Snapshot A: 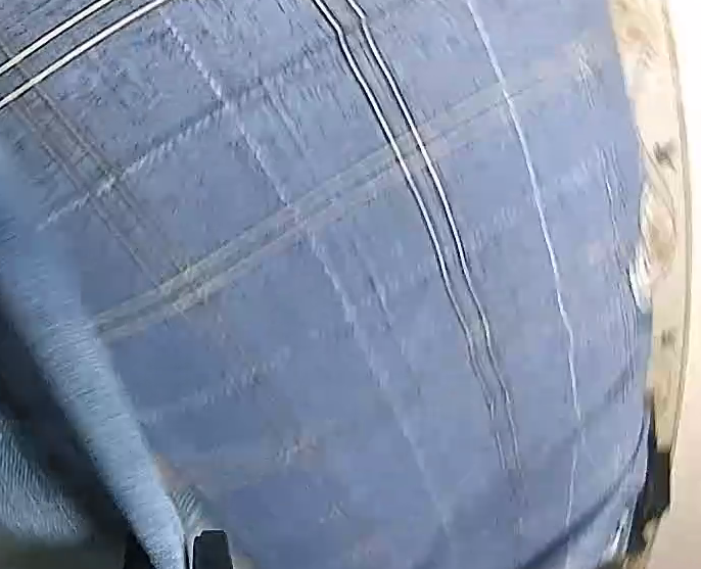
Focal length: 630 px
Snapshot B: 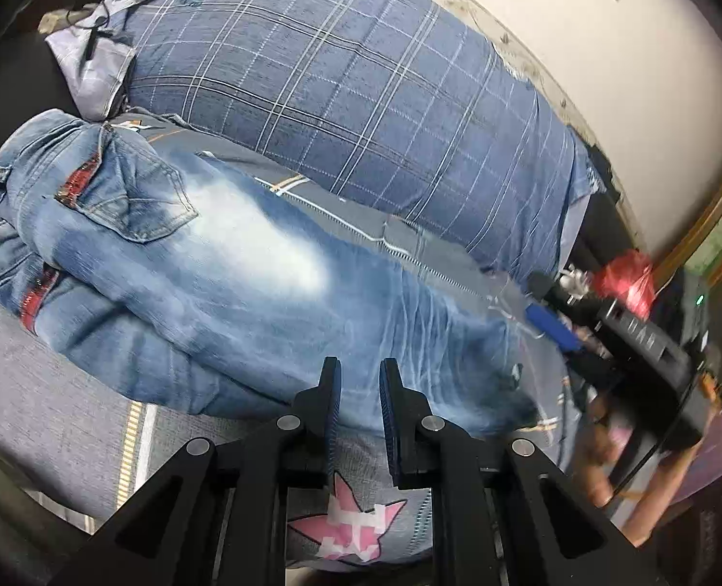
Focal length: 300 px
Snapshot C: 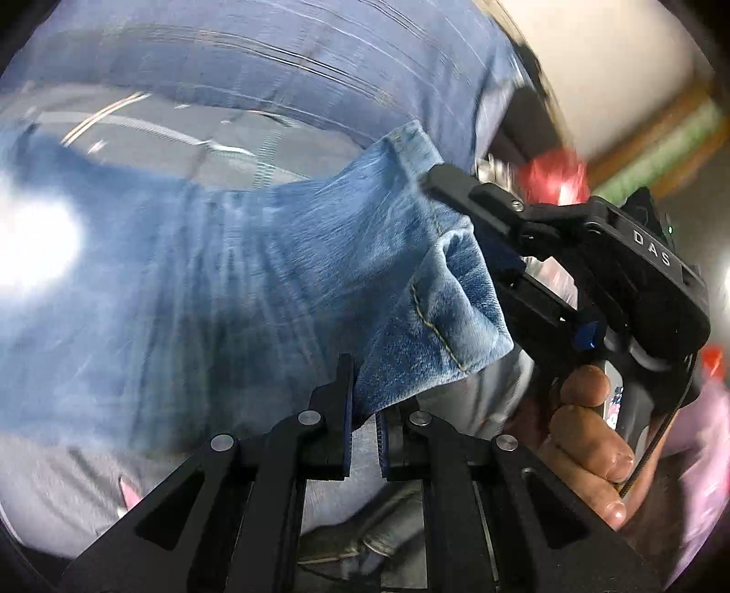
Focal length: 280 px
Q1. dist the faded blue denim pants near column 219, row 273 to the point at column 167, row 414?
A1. Approximately 105 mm

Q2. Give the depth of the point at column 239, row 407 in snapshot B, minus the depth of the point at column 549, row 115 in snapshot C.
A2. -444 mm

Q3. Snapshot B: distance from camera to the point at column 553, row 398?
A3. Approximately 382 mm

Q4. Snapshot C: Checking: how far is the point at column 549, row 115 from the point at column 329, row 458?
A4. Approximately 1040 mm

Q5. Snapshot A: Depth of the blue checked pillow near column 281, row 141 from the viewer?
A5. Approximately 346 mm

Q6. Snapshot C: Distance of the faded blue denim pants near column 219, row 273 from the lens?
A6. Approximately 184 mm

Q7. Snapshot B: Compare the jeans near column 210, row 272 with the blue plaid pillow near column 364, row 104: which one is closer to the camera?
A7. The jeans

